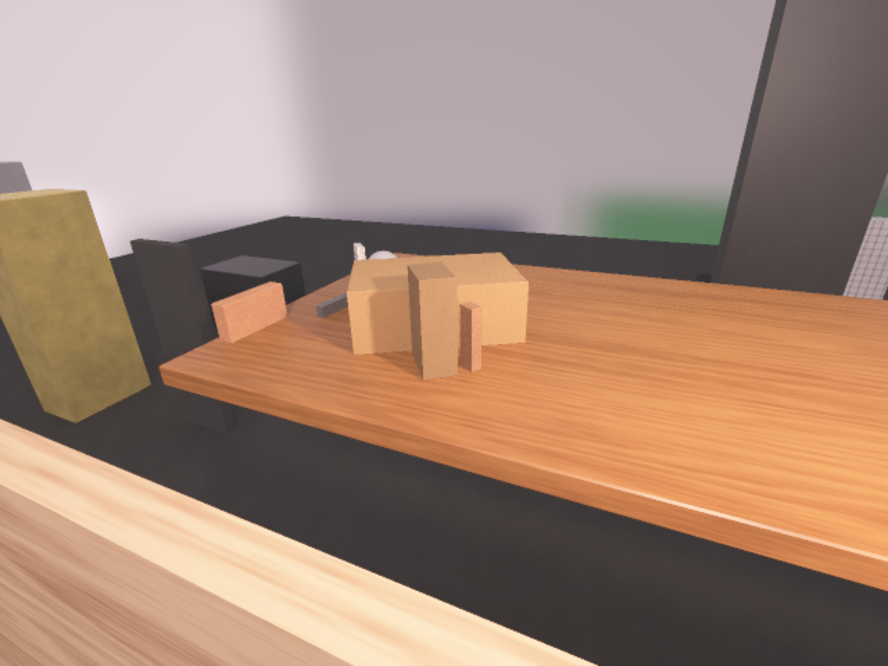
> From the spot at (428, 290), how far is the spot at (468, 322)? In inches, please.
2.7 inches
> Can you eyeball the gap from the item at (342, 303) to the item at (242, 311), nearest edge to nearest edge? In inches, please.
1.9 inches
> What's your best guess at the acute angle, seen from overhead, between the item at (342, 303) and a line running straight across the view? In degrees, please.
59°
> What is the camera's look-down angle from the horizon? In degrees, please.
24°
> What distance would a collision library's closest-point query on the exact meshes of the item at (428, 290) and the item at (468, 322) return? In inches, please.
0.4 inches
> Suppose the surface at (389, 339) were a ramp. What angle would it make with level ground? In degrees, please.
90°
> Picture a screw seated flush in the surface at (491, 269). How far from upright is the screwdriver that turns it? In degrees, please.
0°
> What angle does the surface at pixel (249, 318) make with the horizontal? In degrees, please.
90°
